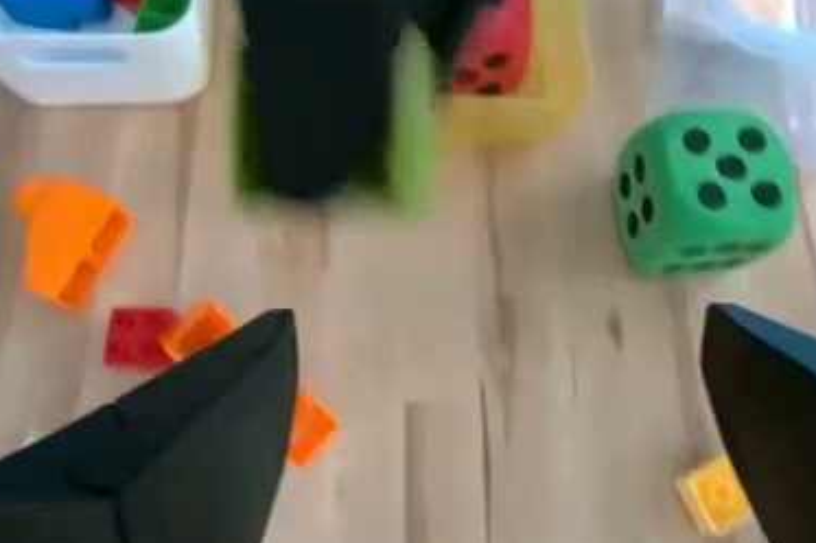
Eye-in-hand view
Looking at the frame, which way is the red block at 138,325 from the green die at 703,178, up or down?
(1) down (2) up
(1)
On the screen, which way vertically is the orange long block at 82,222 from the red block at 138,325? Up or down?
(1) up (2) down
(1)
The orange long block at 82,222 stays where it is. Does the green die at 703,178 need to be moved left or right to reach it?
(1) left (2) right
(1)
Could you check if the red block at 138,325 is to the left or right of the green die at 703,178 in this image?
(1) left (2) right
(1)
